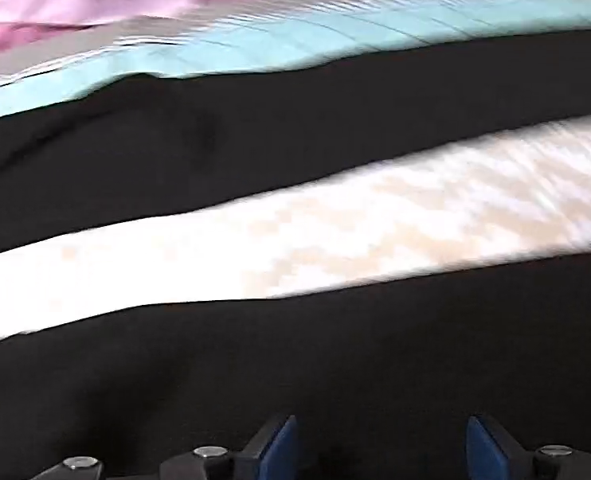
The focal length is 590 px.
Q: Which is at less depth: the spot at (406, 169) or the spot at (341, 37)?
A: spot at (406, 169)
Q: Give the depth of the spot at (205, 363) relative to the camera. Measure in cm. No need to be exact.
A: 19
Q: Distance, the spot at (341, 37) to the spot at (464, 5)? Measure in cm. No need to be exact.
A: 10
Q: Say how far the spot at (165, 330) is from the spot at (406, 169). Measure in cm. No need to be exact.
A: 14
